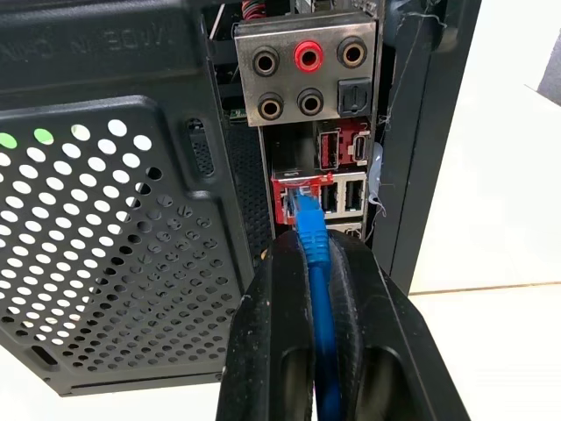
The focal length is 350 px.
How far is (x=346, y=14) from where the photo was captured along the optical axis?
0.092 m

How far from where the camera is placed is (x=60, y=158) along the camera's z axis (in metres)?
0.103

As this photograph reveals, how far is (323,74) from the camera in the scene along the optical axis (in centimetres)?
9.8

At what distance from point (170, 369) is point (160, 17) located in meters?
0.170

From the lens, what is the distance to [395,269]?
148mm

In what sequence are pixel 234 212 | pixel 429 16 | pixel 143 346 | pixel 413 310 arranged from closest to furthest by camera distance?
pixel 413 310 < pixel 429 16 < pixel 234 212 < pixel 143 346

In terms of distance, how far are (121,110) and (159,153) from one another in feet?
0.053

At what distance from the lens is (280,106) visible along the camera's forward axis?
10.0cm

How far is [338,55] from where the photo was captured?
9.4 cm

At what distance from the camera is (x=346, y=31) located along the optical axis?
0.298ft

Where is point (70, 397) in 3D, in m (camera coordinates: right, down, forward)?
(-0.118, 0.108, 0.196)

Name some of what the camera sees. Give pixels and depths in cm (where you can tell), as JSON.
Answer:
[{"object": "mesh vent", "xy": [105, 255]}, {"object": "blue ethernet cable", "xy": [314, 241]}, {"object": "red-framed port", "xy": [294, 195], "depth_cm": 11.8}, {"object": "round audio jacks", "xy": [307, 59], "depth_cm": 9.6}]

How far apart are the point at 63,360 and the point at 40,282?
0.059m

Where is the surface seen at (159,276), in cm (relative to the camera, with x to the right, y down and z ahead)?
(-4.7, 2.7, 14.0)

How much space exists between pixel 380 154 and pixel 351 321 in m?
0.068

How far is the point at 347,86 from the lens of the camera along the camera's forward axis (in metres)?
0.098

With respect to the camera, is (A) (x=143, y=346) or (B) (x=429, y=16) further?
(A) (x=143, y=346)

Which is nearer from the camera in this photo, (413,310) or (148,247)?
(413,310)
